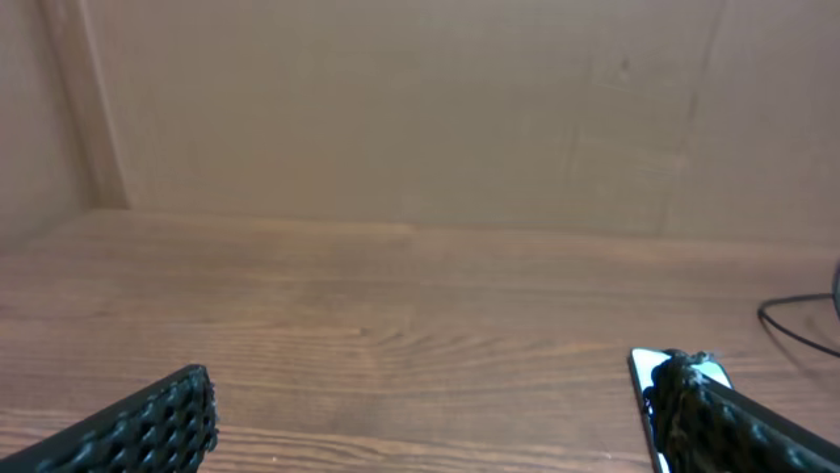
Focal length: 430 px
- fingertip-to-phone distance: 357 millimeters.
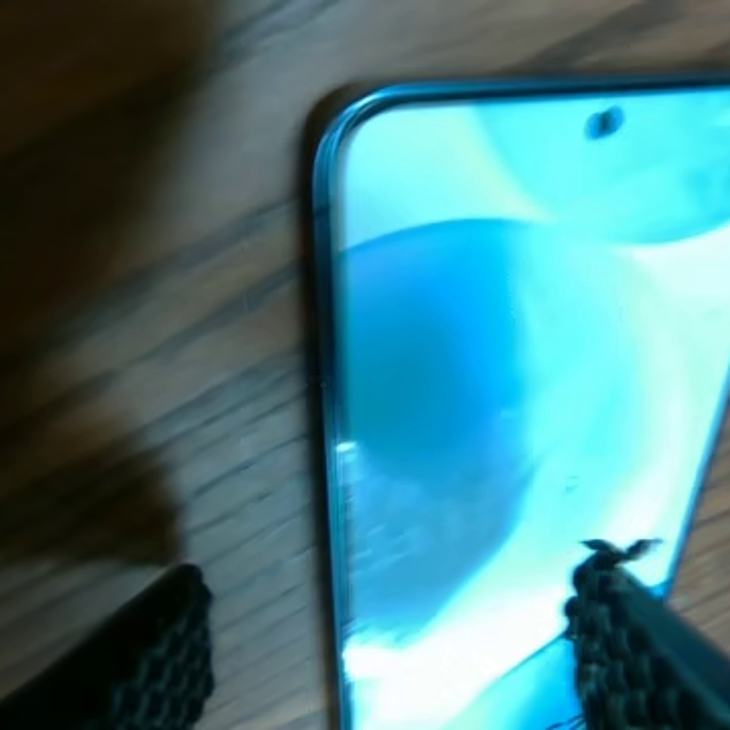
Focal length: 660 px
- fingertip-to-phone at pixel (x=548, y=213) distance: 60 millimeters.
